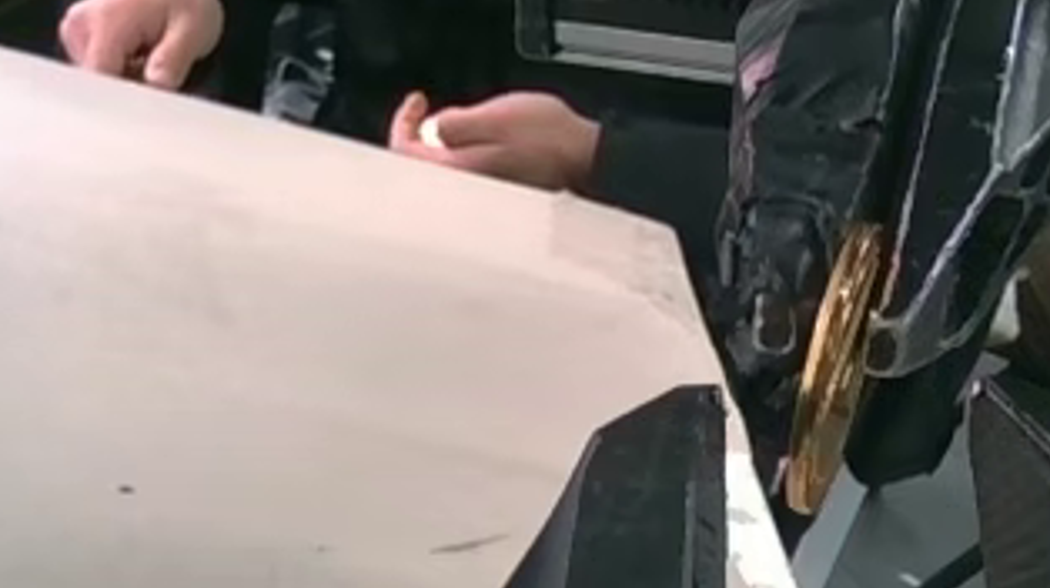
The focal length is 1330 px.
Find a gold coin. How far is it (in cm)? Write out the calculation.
Pixel: (834, 379)
Edge pixels: (802, 511), (869, 225)
Apparent size = √((869 - 802)² + (511 - 225)²) = 294 px
Real size ≈ 2.3 cm
Depth = focal length × real size / apparent size = 1330 × 2.3 / 294 = 10.4 cm
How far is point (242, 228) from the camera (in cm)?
50.7
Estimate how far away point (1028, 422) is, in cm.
9.6
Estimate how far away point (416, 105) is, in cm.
79.7
